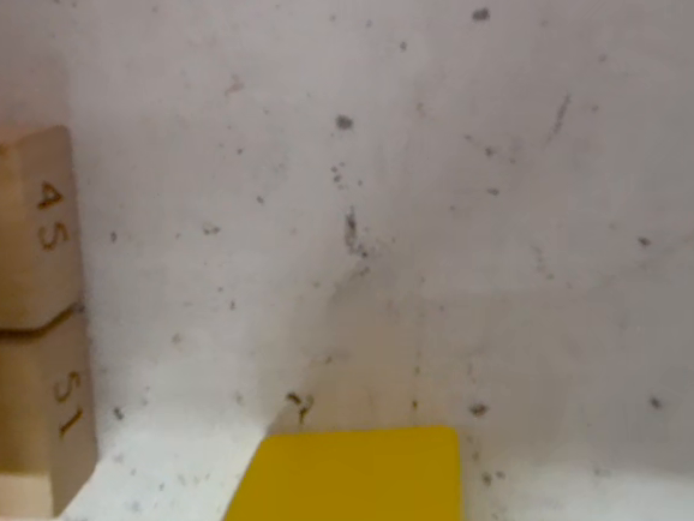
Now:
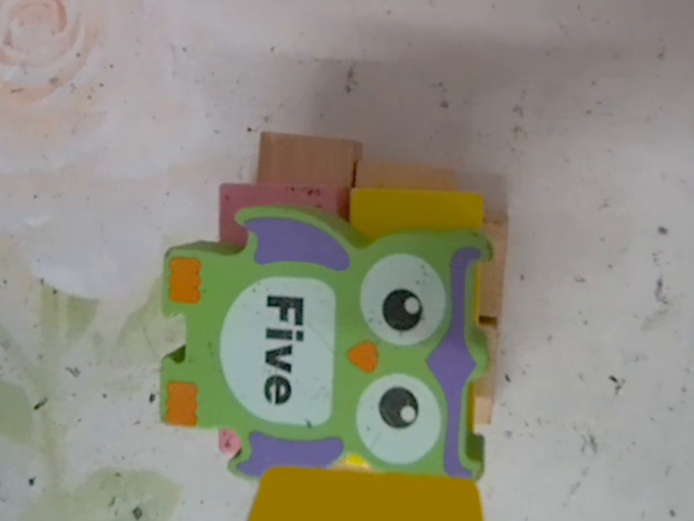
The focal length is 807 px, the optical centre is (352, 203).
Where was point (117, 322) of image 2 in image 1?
out of view
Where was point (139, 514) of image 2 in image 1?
out of view
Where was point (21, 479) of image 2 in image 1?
out of view
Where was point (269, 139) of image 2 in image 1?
out of view
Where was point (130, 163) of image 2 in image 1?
out of view
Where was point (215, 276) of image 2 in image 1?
out of view
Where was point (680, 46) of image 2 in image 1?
out of view
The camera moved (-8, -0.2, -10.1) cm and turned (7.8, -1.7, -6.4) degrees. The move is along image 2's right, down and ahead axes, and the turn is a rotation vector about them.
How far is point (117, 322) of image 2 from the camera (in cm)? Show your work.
In image 1: out of view, so can't triangulate
Depth ≈ 24.2 cm
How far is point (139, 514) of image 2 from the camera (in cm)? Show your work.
In image 1: out of view, so can't triangulate
Depth ≈ 24.3 cm
